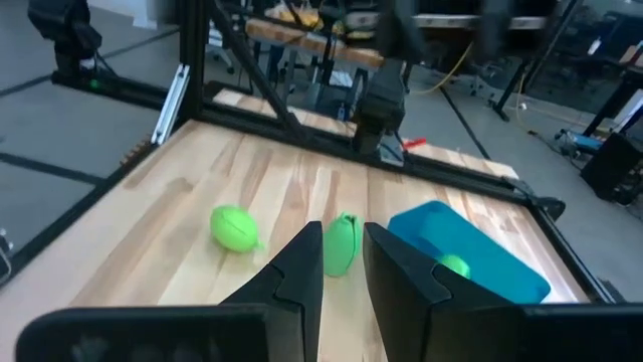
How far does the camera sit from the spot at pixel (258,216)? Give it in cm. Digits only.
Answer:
48.0
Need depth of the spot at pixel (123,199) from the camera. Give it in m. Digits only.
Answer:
0.442
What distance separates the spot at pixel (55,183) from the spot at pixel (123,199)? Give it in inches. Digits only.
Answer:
58.9
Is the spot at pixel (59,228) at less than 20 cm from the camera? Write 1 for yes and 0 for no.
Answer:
0
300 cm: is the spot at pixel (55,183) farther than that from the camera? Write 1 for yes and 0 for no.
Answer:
0
